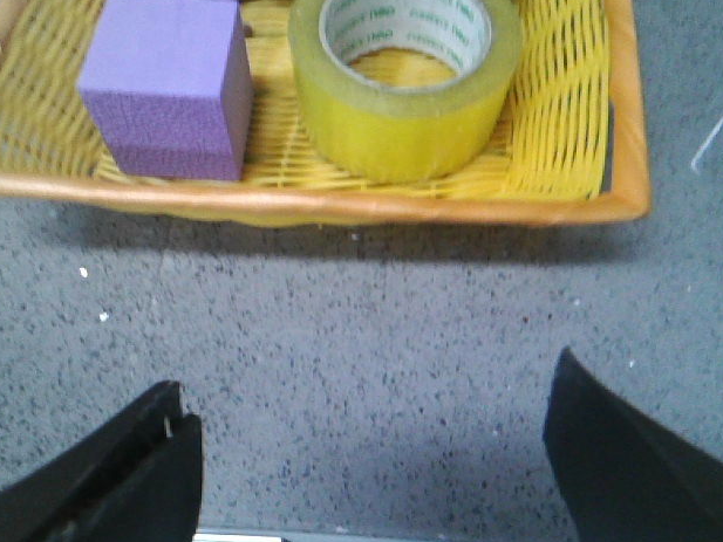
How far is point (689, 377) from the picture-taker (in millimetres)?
254

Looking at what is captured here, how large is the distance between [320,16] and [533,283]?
16.4 cm

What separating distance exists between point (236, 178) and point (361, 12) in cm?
11.1

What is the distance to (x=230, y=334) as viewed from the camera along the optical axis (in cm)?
26.6

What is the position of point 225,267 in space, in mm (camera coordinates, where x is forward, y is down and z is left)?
(282, -2, 67)

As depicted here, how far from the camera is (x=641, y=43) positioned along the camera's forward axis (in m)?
0.348

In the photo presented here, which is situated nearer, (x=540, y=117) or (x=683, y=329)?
(x=683, y=329)

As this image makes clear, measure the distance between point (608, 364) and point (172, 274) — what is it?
206mm

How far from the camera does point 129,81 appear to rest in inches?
9.69

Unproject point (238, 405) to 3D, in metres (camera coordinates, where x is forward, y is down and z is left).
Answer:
(0.251, 0.058, 0.053)

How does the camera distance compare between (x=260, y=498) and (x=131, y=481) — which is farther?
(x=260, y=498)

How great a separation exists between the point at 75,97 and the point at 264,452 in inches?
8.15

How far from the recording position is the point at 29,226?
0.968 ft

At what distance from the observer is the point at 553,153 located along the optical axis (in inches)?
10.69

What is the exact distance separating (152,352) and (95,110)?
110 millimetres

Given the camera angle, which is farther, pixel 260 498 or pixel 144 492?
pixel 260 498

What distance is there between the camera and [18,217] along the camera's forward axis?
0.298 m

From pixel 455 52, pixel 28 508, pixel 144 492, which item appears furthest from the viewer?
pixel 455 52

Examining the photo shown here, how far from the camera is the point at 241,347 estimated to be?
10.35 inches

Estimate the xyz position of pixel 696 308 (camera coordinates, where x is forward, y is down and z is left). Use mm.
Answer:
(269, 17, -154)

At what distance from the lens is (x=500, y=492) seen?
9.21 inches

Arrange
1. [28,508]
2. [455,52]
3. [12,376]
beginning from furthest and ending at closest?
[455,52]
[12,376]
[28,508]

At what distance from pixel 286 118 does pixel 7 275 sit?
159mm
